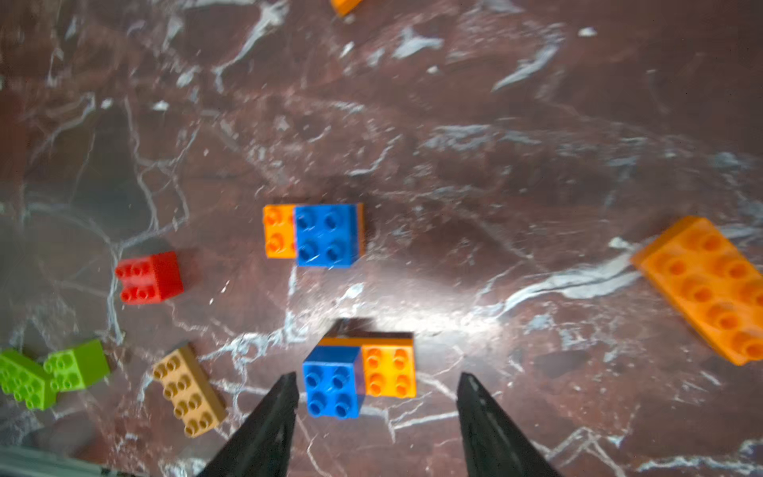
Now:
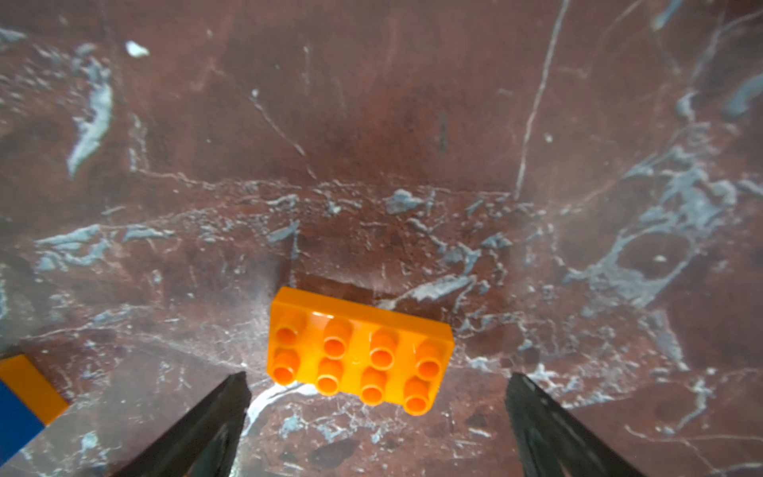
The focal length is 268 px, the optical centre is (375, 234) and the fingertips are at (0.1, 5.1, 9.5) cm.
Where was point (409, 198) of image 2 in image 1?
[729, 159]
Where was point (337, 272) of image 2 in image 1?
[646, 200]
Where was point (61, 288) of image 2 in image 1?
[428, 162]
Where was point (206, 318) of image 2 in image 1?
[522, 211]
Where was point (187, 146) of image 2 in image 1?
[586, 91]
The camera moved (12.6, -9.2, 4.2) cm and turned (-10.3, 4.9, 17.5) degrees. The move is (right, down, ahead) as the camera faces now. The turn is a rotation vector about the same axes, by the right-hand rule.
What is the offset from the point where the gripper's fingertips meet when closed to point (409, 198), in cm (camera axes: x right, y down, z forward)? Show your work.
In image 1: (729, 159)
Lens distortion: small
Corrected for the turn = (729, 159) rotated by (10.3, -4.9, -17.5) degrees = (659, 12)
Shift in x = 659 − 409 = 250 px
Pixels from centre = 659 − 375 = 284 px
Depth = (focal length × move right − pixels from centre × move ahead) / shift = (268 × 12.6 − 284 × 4.2) / 250 = (3376.8 − 1192.8) / 250 = 2184 / 250 = 8.7 cm
Right of the camera = (x − centre x) × depth / focal length = (409 − 375) × 8.7 / 268 = 1.1 cm
Down from the camera = (y − centre y) × depth / focal length = (198 − 234) × 8.7 / 268 = -1.2 cm
From the fingertips = (right, down, depth) − fingertips = (1.1, -1.2, 8.7) − (0.1, 5.1, 9.5) = (1.0, -6.3, -0.8) cm
Is that point where the fingertips would close? no
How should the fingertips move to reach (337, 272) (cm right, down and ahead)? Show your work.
In image 1: (646, 200)
Lens distortion: small
Corrected for the turn = (646, 200) rotated by (10.3, -4.9, -17.5) degrees = (590, 78)
Shift in x = 590 − 337 = 253 px
Pixels from centre = 590 − 375 = 215 px
Depth = (focal length × move right − pixels from centre × move ahead) / shift = (268 × 12.6 − 215 × 4.2) / 253 = (3376.8 − 903) / 253 = 2473.8 / 253 = 9.8 cm
Right of the camera = (x − centre x) × depth / focal length = (337 − 375) × 9.8 / 268 = -1.4 cm
Down from the camera = (y − centre y) × depth / focal length = (272 − 234) × 9.8 / 268 = 1.4 cm
From the fingertips = (right, down, depth) − fingertips = (-1.4, 1.4, 9.8) − (0.1, 5.1, 9.5) = (-1.5, -3.7, 0.3) cm
Is that point where the fingertips would close? no
